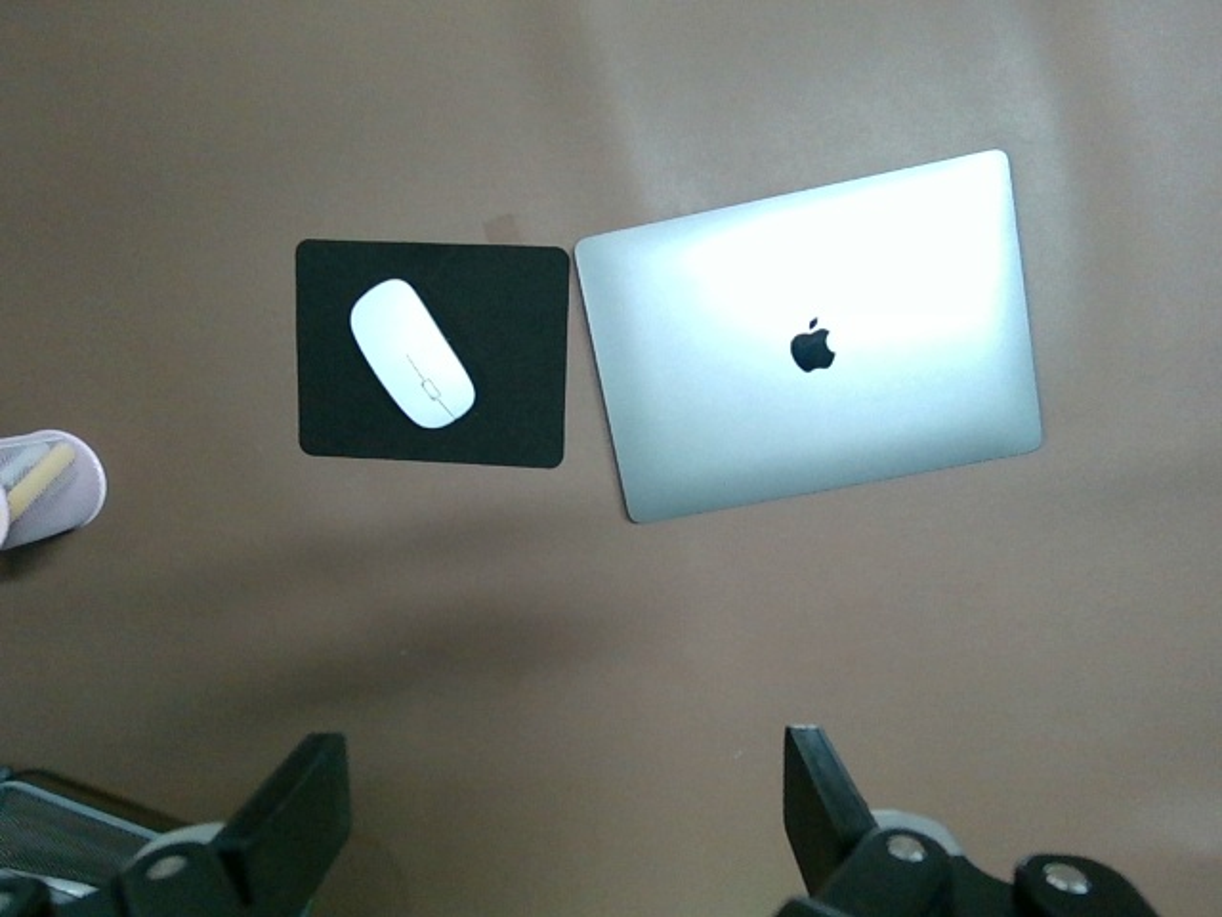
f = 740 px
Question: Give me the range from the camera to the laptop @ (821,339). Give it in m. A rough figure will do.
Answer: 0.53

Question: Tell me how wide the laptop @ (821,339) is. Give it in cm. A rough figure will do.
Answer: 21

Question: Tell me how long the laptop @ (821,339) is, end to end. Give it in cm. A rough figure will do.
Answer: 30

